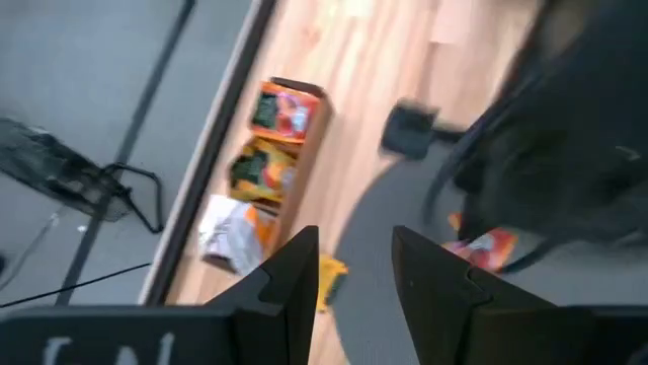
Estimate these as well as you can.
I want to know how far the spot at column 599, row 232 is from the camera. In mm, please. 156 mm, roughly.
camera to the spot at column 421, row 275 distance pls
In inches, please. Roughly 3.1 in.
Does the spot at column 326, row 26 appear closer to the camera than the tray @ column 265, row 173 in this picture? no
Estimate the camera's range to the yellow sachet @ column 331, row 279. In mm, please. I'd say 398 mm.
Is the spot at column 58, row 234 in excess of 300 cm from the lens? no
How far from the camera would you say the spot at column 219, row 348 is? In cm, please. The depth is 3.5 cm.
